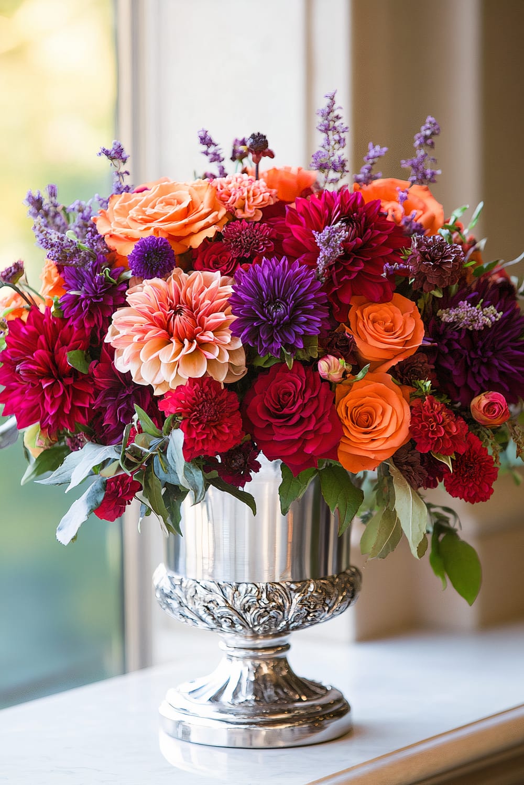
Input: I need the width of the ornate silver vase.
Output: 5.5in
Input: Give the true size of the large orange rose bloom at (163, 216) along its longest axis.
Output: 3.8in
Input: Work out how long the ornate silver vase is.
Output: 8.7in
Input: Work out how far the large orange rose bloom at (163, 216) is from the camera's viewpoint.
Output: 38.6in
